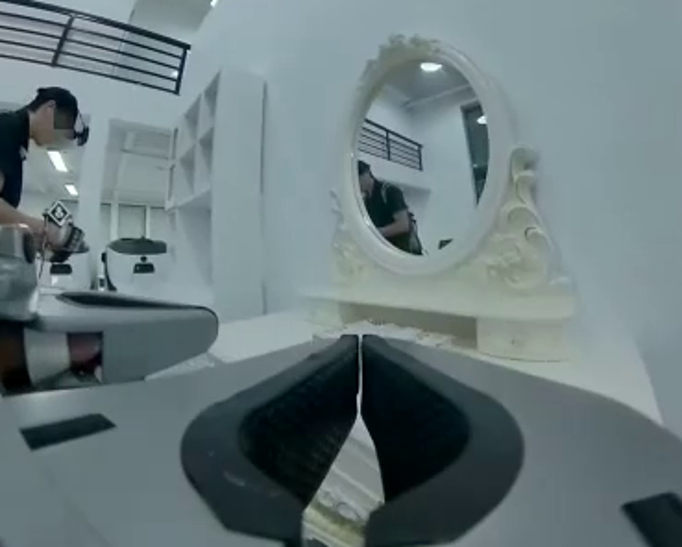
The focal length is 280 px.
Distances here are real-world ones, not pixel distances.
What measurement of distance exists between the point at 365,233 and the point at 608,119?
0.69 m

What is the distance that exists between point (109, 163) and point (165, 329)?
4.50 meters

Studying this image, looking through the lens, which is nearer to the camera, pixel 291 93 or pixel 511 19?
pixel 511 19

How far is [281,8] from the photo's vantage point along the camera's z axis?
3.734ft

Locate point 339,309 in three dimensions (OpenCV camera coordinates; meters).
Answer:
(-0.005, 0.100, 0.785)

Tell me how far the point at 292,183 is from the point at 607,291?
1108 mm

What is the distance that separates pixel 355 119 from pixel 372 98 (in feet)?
0.29

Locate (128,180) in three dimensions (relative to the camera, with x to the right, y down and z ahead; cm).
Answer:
(-302.8, -114.2, 327.8)

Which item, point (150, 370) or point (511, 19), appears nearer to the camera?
point (150, 370)

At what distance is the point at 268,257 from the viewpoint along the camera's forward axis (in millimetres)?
1305

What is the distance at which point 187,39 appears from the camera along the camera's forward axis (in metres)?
2.87

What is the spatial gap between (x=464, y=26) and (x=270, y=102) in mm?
1030

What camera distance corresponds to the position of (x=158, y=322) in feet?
0.46

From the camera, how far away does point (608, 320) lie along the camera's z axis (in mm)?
439

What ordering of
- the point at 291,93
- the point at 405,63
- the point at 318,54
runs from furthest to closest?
the point at 291,93 > the point at 318,54 > the point at 405,63

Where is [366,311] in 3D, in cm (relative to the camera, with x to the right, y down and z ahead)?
(6.5, 9.7, 71.8)

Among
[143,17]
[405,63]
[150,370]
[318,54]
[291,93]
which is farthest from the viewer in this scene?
[143,17]

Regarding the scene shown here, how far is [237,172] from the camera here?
1214 millimetres

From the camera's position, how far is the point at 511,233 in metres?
0.54

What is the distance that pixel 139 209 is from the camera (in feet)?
12.18

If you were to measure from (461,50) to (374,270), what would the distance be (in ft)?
2.21

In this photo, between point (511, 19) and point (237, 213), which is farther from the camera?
point (237, 213)

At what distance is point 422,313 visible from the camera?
60.3 cm
